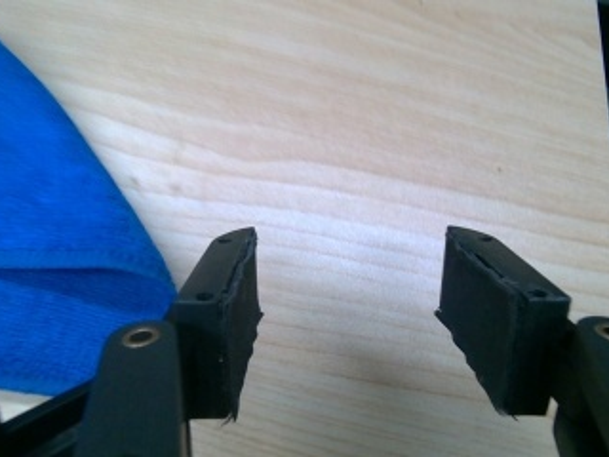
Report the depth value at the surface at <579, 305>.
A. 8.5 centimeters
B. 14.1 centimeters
B
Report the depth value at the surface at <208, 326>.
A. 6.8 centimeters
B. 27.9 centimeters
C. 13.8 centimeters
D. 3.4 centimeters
A
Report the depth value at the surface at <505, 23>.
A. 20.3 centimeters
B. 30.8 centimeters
A
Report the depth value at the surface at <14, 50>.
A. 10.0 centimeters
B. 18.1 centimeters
B
